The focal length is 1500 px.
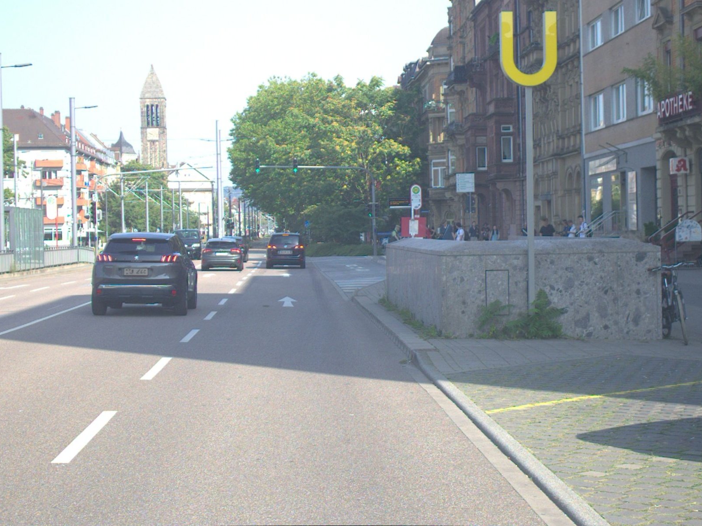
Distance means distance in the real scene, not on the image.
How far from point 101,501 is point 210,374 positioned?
795 centimetres

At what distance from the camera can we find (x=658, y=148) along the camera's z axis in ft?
181

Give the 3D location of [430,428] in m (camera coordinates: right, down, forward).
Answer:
(0.63, 1.30, 11.91)

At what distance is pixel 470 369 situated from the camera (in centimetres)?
1670

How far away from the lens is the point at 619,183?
205 feet

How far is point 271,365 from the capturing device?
17.6 meters

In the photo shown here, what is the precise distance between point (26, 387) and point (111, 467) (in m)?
5.48

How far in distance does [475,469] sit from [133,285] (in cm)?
1877

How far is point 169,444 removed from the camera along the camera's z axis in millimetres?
10993

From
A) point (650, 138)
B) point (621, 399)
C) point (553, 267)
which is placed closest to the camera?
point (621, 399)

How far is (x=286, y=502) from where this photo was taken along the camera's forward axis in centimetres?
852

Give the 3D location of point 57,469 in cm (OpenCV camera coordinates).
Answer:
(-190, 133, 971)

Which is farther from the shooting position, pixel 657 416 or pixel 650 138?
pixel 650 138

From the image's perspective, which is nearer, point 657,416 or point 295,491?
point 295,491

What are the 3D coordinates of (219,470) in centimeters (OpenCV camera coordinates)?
(-85, 133, 969)

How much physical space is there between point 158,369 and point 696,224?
32.5 meters

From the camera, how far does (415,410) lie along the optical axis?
511 inches

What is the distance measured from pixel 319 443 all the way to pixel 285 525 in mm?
3180

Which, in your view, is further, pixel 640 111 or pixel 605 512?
pixel 640 111

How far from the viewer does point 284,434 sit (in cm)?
1141

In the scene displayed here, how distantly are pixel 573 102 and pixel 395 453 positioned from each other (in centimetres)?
6204

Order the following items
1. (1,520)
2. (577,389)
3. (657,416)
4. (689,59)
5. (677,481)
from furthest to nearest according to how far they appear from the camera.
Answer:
(689,59)
(577,389)
(657,416)
(677,481)
(1,520)

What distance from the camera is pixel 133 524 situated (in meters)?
7.77
